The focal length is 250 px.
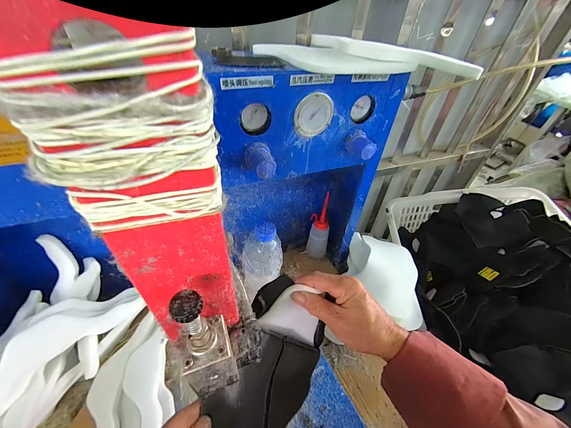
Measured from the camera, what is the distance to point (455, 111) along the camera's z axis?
27.16 inches

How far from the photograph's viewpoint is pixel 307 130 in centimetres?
34.8

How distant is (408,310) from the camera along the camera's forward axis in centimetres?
51.3

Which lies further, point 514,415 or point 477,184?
point 477,184

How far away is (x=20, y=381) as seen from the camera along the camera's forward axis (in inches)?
13.32

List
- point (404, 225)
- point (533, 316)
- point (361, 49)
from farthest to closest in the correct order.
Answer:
point (404, 225)
point (533, 316)
point (361, 49)

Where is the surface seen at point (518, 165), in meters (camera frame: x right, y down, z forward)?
(1.915, -0.401, 2.048)

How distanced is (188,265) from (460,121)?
81.5cm

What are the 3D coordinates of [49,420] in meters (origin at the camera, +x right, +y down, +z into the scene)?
(-0.376, 0.329, 0.396)

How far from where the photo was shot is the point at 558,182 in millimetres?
1658

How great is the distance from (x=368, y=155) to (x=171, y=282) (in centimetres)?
32.1

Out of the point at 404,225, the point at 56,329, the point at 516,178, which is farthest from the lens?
the point at 516,178

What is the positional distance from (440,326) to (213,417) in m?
0.45

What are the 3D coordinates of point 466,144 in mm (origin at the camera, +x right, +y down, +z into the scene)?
(516, -197, 710)

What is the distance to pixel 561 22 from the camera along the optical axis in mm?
576

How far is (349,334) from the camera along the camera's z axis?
275 millimetres

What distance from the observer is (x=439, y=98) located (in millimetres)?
621

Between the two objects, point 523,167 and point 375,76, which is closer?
point 375,76

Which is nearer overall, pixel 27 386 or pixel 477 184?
pixel 27 386

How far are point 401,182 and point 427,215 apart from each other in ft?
0.42

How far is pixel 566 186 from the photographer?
1.60 m

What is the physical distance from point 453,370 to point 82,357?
0.52 meters

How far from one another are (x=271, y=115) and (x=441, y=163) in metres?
0.66
